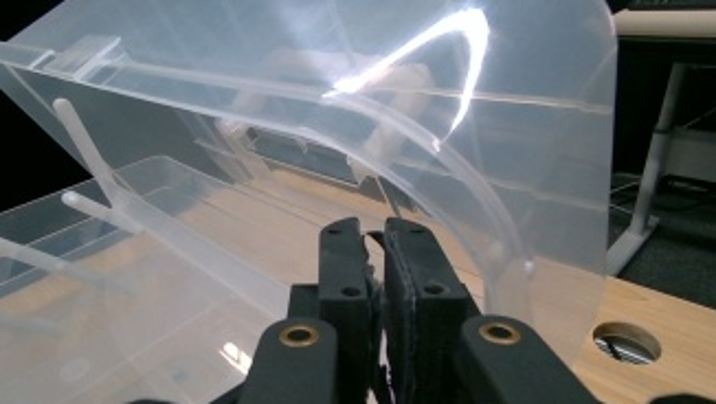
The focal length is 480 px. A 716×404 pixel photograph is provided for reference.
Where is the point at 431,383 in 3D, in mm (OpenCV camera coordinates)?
(12, 30, 79)

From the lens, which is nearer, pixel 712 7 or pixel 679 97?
pixel 712 7

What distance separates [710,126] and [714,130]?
0.78 inches

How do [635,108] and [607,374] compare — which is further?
[635,108]

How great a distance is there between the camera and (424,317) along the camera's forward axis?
0.254 ft

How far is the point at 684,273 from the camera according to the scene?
1.50m

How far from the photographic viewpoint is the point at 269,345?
0.07 m

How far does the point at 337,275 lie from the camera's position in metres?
0.09

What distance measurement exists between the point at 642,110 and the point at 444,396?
217.5 cm

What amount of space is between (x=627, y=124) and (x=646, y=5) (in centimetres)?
85.6

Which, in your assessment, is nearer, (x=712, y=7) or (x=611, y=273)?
(x=712, y=7)

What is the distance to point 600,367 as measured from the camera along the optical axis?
382 millimetres

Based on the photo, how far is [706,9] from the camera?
1156mm

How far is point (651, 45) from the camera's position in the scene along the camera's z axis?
3.240 feet

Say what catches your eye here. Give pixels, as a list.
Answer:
- lid [308,73]

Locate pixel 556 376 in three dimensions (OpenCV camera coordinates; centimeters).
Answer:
(2.5, 2.2, 6.1)

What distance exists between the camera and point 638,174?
2.04 m
